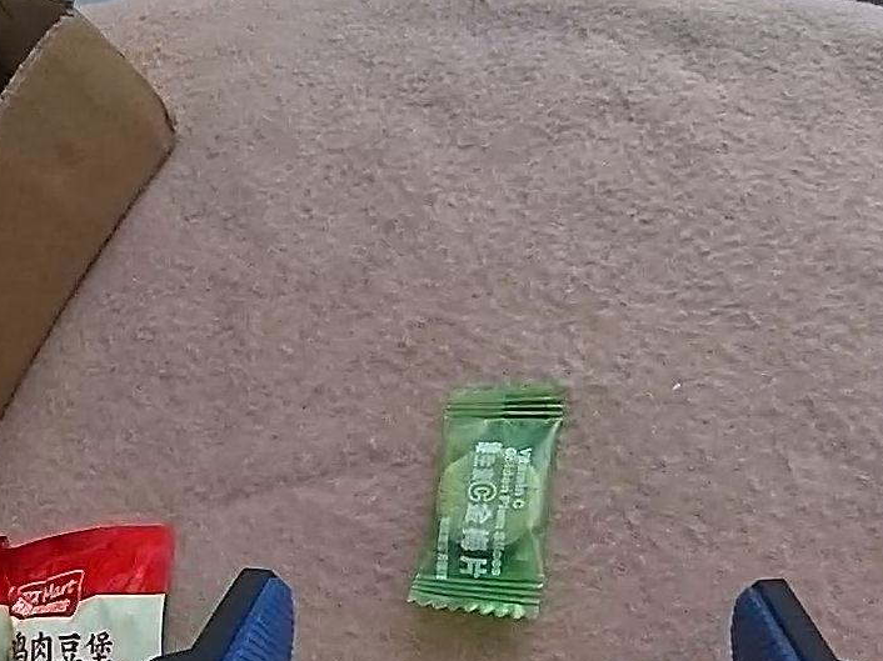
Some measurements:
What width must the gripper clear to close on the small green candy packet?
0.021 meters.
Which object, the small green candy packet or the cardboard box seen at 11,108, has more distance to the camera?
The cardboard box.
